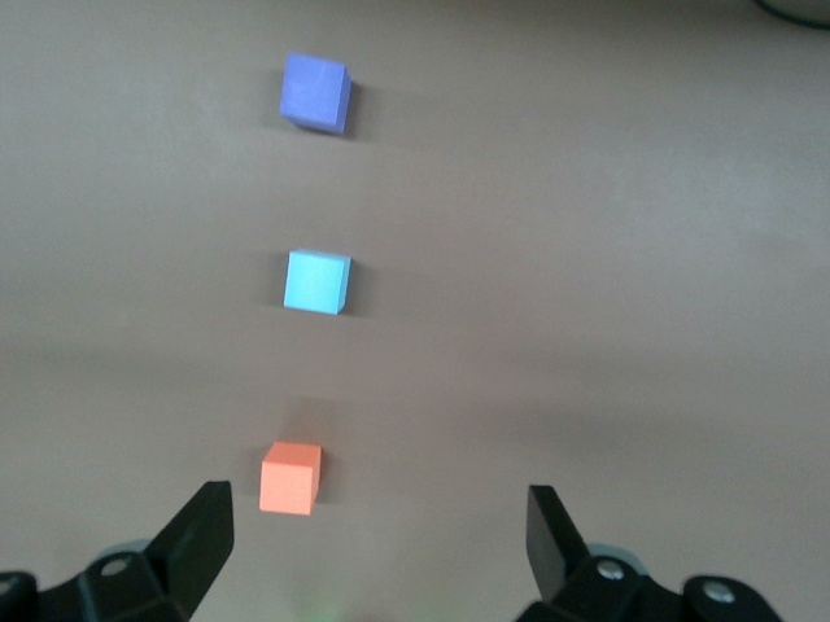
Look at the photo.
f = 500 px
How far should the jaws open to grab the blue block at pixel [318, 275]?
around 0.064 m
